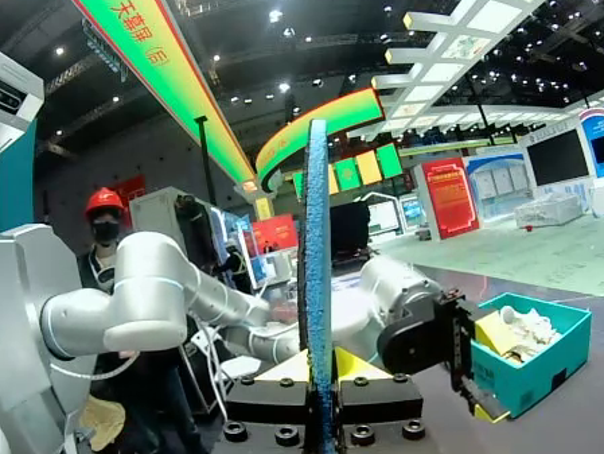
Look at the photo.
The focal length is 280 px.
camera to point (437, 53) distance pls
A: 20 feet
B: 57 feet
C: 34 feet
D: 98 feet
A: 20 feet
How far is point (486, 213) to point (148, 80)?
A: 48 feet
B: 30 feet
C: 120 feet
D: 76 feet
B: 30 feet
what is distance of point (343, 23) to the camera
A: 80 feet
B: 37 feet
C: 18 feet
C: 18 feet
